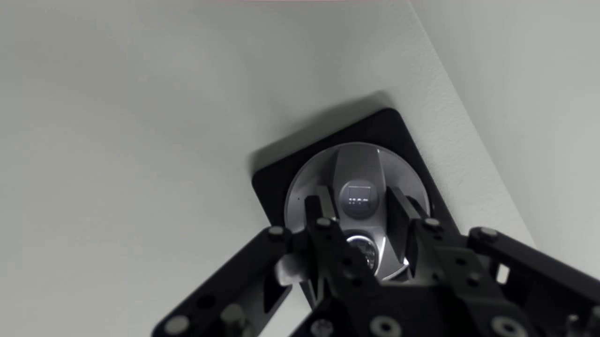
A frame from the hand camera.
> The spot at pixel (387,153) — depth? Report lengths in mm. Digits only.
176
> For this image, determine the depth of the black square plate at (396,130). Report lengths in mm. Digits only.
179
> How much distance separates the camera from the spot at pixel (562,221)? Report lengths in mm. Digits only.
195
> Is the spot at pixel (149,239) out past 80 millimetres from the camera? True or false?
true
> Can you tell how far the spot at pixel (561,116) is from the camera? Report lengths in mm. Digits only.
195
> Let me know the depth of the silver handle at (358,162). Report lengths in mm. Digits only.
171
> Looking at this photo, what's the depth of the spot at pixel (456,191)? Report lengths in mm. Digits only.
190
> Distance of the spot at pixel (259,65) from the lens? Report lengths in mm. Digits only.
188
